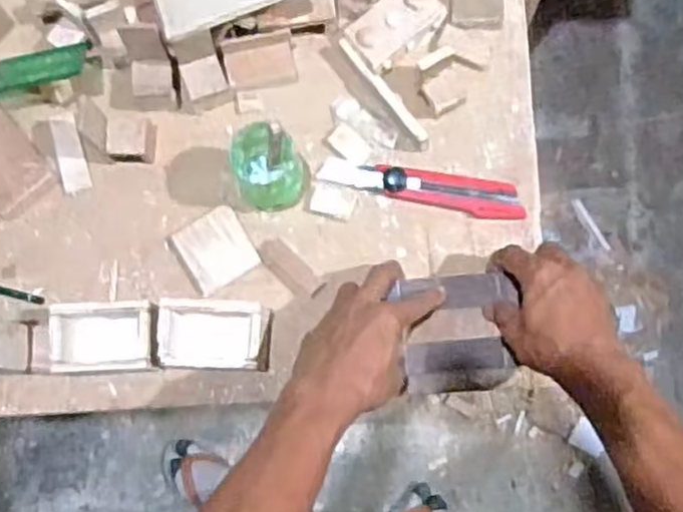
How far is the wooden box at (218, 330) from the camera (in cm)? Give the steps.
Edges: (155, 333), (267, 335)
Real span ≈ 9.8 cm
Span in the image = sqrt((267 - 155)^2 + (335 - 333)^2) = 112 px
Focal length ≈ 710 px
Distance from the camera = focal length * real span / span in the image = 710 * 9.8 / 112 = 62.1 cm
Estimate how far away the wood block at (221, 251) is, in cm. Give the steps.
Edges: (196, 219), (234, 282)
Real span ≈ 6.7 cm
Span in the image = sqrt((234 - 196)^2 + (282 - 219)^2) = 74 px
Distance from the camera = focal length * real span / span in the image = 710 * 6.7 / 74 = 64.3 cm
